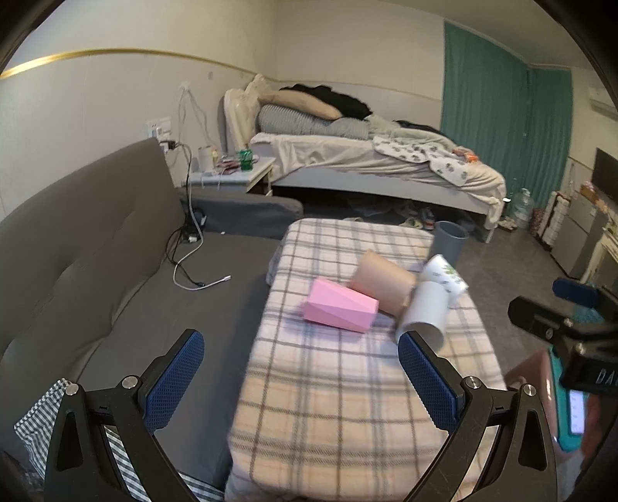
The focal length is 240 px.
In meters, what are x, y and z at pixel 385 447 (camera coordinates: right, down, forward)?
(0.098, 0.209, 0.199)

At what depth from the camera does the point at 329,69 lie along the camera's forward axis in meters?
2.13

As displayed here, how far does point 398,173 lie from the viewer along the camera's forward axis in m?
1.41

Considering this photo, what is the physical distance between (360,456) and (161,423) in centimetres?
23.5

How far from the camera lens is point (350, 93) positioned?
89.80 inches

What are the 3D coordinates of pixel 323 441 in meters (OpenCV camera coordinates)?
(0.026, 0.199, 0.212)

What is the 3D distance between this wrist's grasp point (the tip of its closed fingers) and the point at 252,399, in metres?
0.19

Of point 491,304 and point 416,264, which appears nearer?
point 416,264

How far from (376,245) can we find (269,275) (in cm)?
32.2

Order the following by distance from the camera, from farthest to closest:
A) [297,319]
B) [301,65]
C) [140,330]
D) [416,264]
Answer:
[301,65] > [140,330] > [416,264] > [297,319]

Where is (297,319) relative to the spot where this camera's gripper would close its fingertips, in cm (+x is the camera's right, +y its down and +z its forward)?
(-0.4, 5.0, 23.0)

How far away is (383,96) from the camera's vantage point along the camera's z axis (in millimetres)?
2220

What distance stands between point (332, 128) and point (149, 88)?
4.020ft

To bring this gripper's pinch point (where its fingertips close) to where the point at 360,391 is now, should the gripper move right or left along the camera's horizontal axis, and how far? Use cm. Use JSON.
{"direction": "right", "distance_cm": 7.6}

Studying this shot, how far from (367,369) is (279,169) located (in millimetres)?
1470

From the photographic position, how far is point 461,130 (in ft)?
7.27

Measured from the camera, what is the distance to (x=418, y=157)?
133.3cm

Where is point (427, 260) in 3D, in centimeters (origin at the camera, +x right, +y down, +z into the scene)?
(27.5, -0.8, 46.0)

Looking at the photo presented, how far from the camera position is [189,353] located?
91mm

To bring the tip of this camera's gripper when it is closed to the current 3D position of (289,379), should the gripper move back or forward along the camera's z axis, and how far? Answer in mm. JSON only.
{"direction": "forward", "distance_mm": 148}

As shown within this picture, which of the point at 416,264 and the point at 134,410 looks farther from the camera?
the point at 416,264

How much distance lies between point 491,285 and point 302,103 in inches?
71.53

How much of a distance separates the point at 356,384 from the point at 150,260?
0.78 m

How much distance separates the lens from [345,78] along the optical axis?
7.105 feet

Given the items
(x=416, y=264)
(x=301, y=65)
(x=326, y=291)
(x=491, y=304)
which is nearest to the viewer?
(x=326, y=291)

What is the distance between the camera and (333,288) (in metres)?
0.33

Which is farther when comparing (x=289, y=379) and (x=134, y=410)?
(x=289, y=379)
